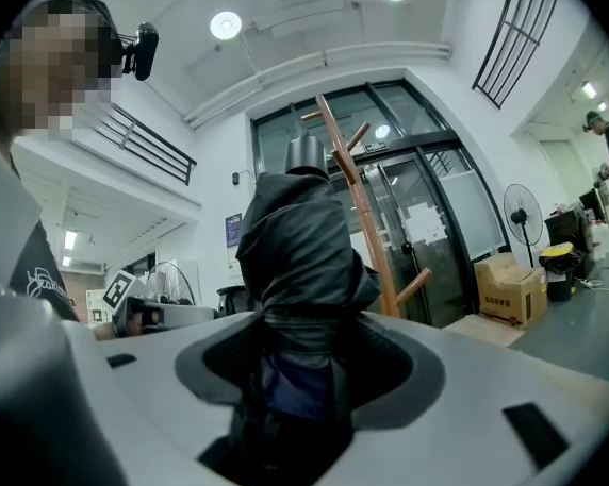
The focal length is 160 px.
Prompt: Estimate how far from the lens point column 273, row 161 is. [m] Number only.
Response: 2.60

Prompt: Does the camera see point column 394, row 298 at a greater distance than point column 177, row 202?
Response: No.

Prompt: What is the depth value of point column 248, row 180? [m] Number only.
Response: 2.18

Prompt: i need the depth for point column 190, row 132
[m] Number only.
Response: 2.56

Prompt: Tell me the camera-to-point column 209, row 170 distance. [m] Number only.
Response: 2.41

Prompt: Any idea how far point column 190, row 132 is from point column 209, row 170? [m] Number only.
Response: 1.32

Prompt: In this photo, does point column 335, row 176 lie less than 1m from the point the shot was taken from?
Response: No.

